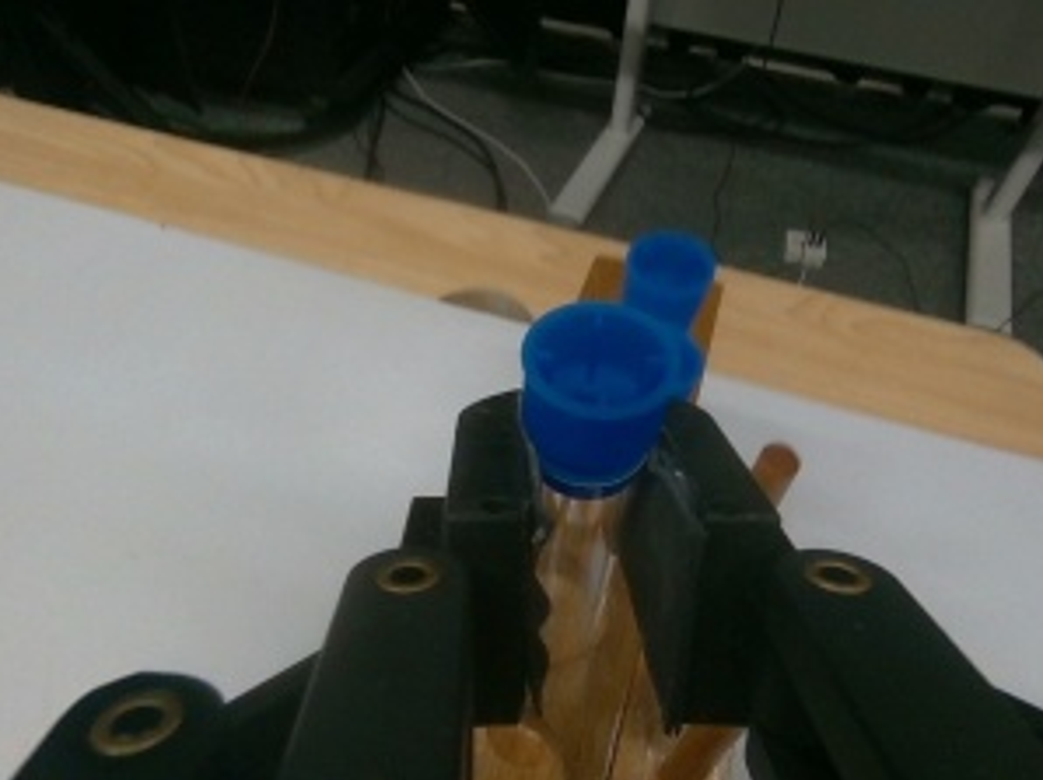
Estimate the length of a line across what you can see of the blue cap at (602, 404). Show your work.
Physical size ≈ 2.1 cm
Edges: (602, 306), (602, 494)
Apparent size = 494 − 306 = 188 px
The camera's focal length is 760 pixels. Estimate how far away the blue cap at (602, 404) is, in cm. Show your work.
Distance from the camera = focal length × physical size ÷ apparent size = 760 × 2.1 ÷ 188 = 8.5 cm
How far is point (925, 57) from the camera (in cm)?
136.3
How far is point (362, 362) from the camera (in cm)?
29.7
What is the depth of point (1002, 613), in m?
0.232
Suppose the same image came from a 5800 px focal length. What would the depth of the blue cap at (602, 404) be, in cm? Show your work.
Distance from the camera = focal length × physical size ÷ apparent size = 5800 × 2.1 ÷ 188 = 64.8 cm
